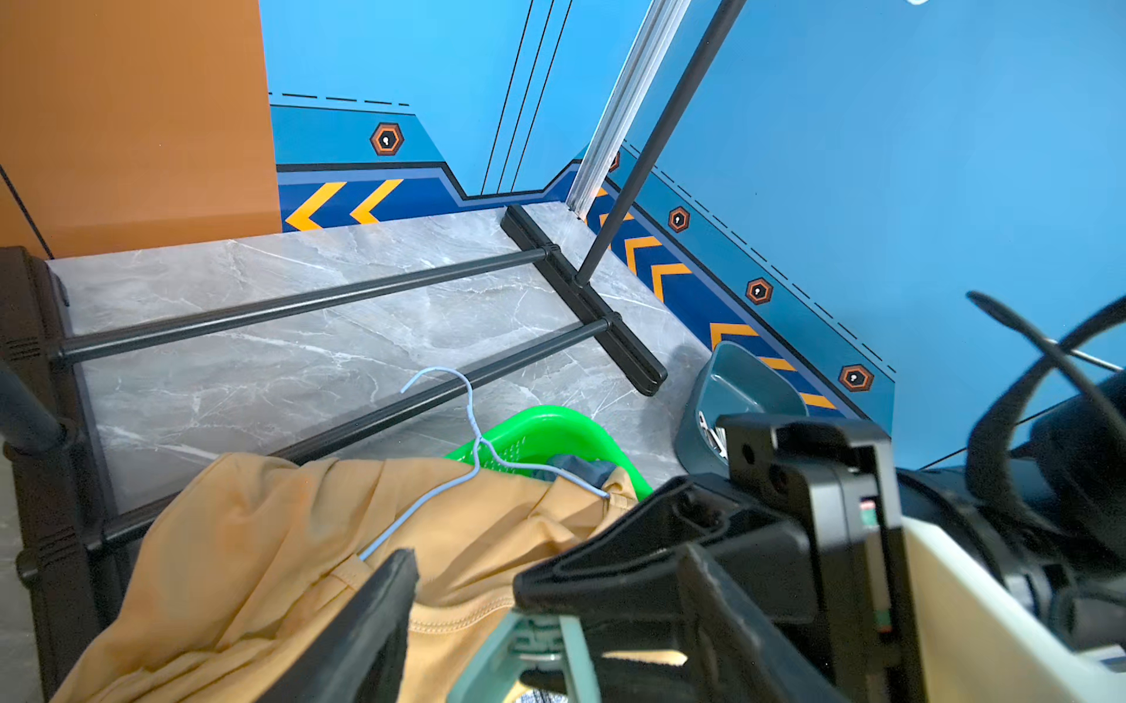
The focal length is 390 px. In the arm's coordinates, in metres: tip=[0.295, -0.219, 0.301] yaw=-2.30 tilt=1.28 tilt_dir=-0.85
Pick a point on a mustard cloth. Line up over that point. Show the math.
Mustard cloth: at (248, 572)
Going straight down, the gripper lands at: (508, 606)
Gap right in the picture ≈ -0.100 m
Gap up in the picture ≈ 0.034 m
Picture right, in the arm's axes = (cos(yaw), sin(yaw)) = (cos(-2.30), sin(-2.30)) = (-0.666, -0.746)
Picture up, in the arm's axes = (-sin(yaw), cos(yaw)) = (0.746, -0.666)
Move = gap right * picture right + gap up * picture up = -0.100 * (-0.666, -0.746) + 0.034 * (0.746, -0.666) = (0.092, 0.052) m
New position = tip + move = (0.295, -0.219) + (0.092, 0.052) = (0.387, -0.167) m
Length of the move = sqrt(0.092^2 + 0.052^2) = 0.106 m
Already lined up (within 0.02 m)? 0.106 >= 0.02, so no
